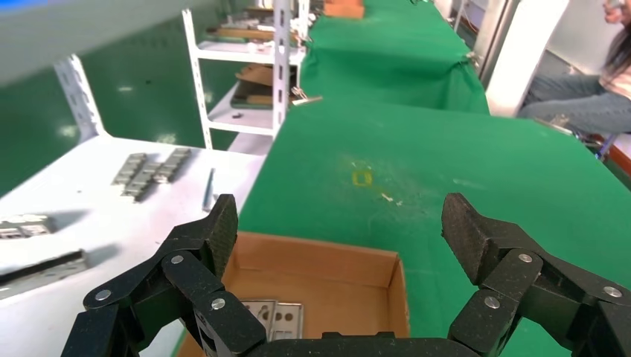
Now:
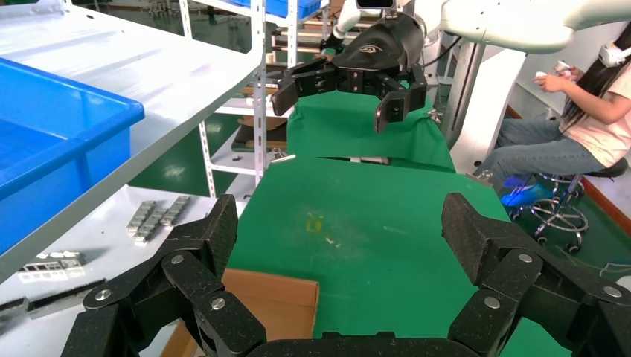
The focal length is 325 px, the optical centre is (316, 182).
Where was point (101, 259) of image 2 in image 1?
[78, 225]
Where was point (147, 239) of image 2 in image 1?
[138, 199]
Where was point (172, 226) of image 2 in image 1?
[169, 183]
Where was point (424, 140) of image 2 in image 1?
[459, 89]
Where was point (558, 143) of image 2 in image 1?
[600, 98]
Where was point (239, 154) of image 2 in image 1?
[240, 111]
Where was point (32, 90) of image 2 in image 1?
out of view
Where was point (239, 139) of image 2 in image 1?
[239, 94]
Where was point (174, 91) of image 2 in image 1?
out of view
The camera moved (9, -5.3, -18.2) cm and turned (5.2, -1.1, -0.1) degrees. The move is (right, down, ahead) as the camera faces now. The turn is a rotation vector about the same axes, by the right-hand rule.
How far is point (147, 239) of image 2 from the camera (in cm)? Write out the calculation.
In image 1: (138, 199)
Lens distortion: small
Without the rotation = (138, 199) rotated by (-5.2, 1.1, 0.1) degrees = (144, 228)
Shift in y = 228 - 239 = -11 px
Pixels from centre = 228 - 182 = 46 px
Depth = (focal length × move down - pixels from centre × move ahead) / shift = (325 × (-5.3) - 46 × (-18.2)) / (-11) = (-1722.5 - (-837.2)) / (-11) = -885.3 / (-11) = 80.5 cm
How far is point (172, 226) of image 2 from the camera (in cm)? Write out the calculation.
In image 1: (169, 183)
Lens distortion: small
Without the rotation = (169, 183) rotated by (-5.2, 1.1, 0.1) degrees = (176, 212)
Shift in y = 212 - 226 = -14 px
Pixels from centre = 212 - 182 = 30 px
Depth = (focal length × move down - pixels from centre × move ahead) / shift = (325 × (-5.3) - 30 × (-18.2)) / (-14) = (-1722.5 - (-546)) / (-14) = -1176.5 / (-14) = 84.0 cm
